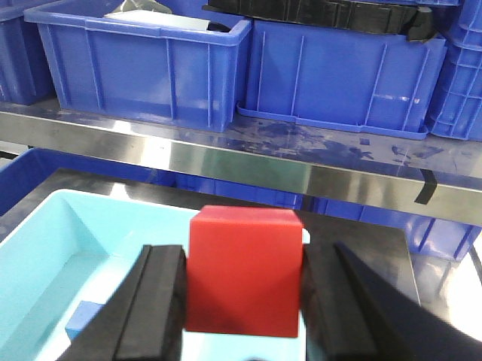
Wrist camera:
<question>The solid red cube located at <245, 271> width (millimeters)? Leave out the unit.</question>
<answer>33</answer>
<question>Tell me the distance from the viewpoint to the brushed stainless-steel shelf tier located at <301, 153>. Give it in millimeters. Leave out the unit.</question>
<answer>583</answer>
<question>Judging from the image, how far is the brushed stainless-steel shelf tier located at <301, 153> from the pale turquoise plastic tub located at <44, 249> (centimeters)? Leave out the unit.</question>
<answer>37.4</answer>
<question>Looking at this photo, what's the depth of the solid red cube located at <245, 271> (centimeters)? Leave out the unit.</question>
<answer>10.8</answer>
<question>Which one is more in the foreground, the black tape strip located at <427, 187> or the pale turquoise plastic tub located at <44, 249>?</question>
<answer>pale turquoise plastic tub</answer>
